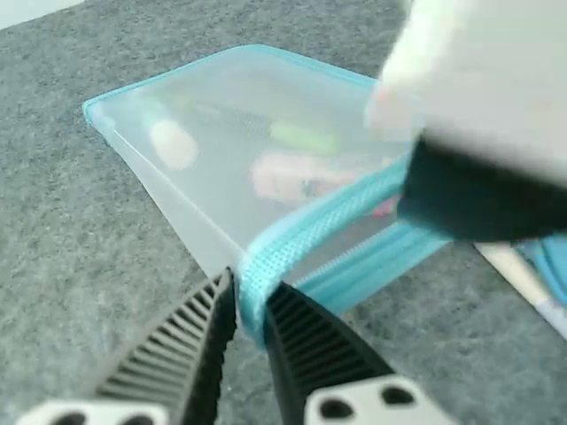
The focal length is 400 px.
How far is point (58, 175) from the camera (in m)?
0.239
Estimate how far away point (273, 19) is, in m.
0.291
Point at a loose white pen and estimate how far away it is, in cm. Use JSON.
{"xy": [508, 265], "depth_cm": 18.1}
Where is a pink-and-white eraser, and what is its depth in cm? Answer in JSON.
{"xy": [291, 176], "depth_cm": 20.5}
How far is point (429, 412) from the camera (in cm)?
7.0
